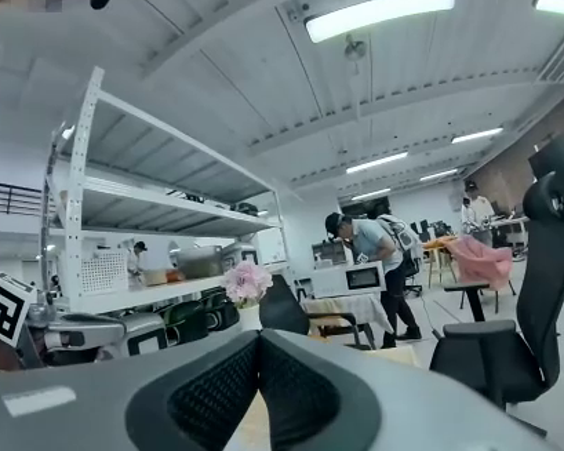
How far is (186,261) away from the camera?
1534mm

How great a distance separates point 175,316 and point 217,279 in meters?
0.34

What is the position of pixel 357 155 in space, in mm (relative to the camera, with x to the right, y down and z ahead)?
(1649, -1511, 4308)

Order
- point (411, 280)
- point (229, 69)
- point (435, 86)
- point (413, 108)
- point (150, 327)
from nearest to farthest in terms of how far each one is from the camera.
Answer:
1. point (150, 327)
2. point (229, 69)
3. point (435, 86)
4. point (413, 108)
5. point (411, 280)

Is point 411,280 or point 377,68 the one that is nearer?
point 377,68

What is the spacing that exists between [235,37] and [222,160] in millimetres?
1133

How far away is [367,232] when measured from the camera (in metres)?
1.77

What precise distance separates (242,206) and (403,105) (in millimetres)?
2542

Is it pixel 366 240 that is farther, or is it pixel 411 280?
pixel 411 280

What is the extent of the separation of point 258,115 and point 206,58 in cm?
106.7

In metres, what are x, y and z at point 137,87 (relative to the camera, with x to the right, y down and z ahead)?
(-1.389, -1.376, 1.547)

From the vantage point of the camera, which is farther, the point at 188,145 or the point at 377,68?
the point at 377,68

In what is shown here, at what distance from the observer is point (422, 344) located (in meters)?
1.67

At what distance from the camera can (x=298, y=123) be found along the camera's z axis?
2870 mm

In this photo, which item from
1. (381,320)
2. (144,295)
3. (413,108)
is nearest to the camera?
(144,295)

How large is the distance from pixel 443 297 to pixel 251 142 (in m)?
3.77

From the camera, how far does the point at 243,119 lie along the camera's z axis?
2543 millimetres

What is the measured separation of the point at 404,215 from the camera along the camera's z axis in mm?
4695

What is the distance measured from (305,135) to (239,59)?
1.46 meters

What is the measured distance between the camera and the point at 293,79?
6.696ft

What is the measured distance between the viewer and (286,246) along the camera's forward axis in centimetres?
226.5

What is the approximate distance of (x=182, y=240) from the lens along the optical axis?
452.8cm

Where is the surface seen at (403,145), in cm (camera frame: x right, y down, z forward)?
(264.1, -171.7, 409.0)
